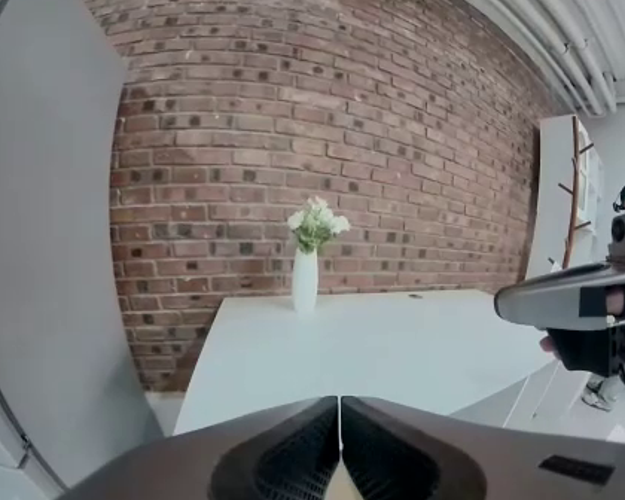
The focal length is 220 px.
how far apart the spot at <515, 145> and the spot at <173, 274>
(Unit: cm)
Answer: approx. 184 centimetres
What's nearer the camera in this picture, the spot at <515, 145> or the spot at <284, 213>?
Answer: the spot at <284, 213>
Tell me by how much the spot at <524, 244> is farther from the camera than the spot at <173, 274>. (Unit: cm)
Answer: approx. 46 centimetres
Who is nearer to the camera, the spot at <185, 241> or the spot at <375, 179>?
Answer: the spot at <185, 241>
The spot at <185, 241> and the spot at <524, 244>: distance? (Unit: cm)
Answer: approx. 188 centimetres
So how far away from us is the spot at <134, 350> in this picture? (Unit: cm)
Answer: approx. 67 centimetres
